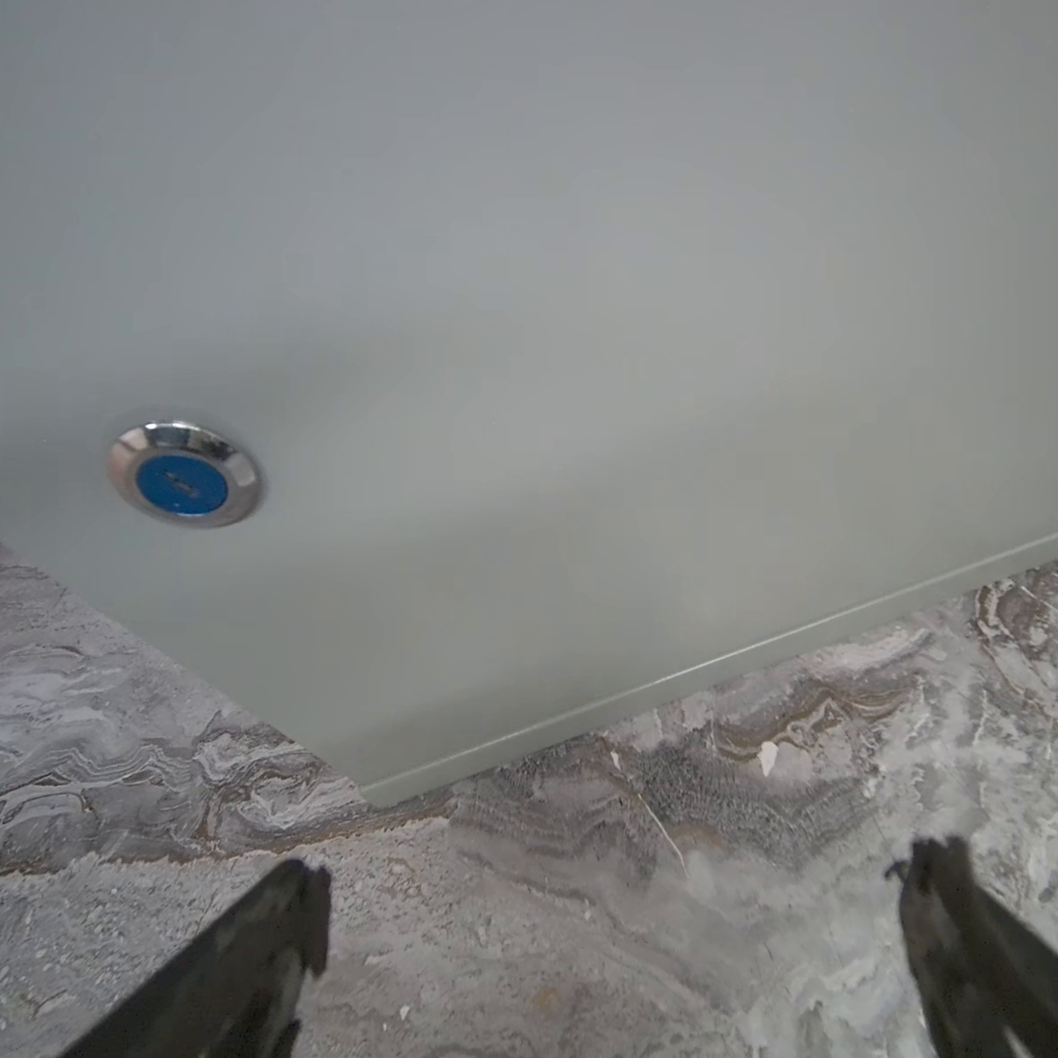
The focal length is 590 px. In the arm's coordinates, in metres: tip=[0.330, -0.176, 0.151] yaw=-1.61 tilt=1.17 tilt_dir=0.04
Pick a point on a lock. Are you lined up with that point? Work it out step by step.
Lock: pixel (185, 474)
Spot straight below the gripper: (680, 988)
Error right in the image ≈ -0.080 m
Error up in the image ≈ 0.069 m
Image right, in the arm's axes = (cos(yaw), sin(yaw)) = (cos(-1.61), sin(-1.61)) = (-0.039, -0.999)
Image up, in the arm's axes = (-sin(yaw), cos(yaw)) = (0.999, -0.039)
Move = error right · image right + error up · image up = -0.080 · (-0.039, -0.999) + 0.069 · (0.999, -0.039) = (0.072, 0.077) m
Target = tip + move = (0.330, -0.176) + (0.072, 0.077) = (0.402, -0.099) m
Length of the move = √(0.072² + 0.077²) = 0.105 m
Lined up (within 0.02 m)? 0.105 ≥ 0.02, so no
